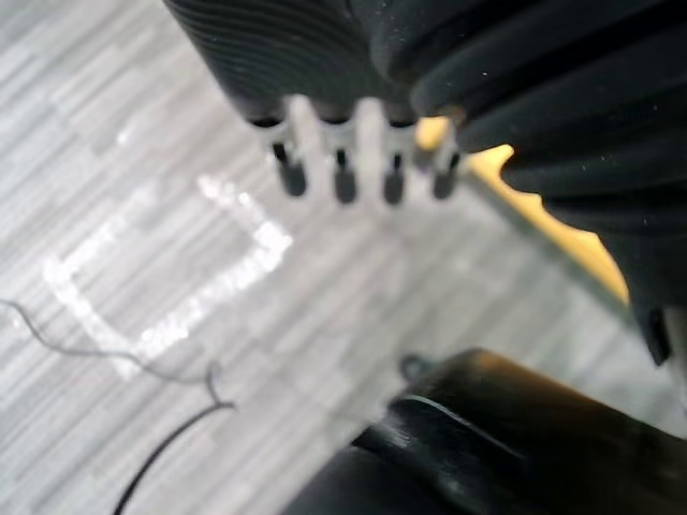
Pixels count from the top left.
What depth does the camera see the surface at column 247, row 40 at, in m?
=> 0.073 m
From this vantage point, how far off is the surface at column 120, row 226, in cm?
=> 74.7 cm
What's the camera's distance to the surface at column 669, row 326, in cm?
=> 8.4 cm
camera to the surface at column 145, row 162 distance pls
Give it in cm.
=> 77.7 cm
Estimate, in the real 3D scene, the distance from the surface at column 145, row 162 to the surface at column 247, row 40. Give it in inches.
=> 34.3 in
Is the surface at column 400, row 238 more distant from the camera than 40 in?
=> No
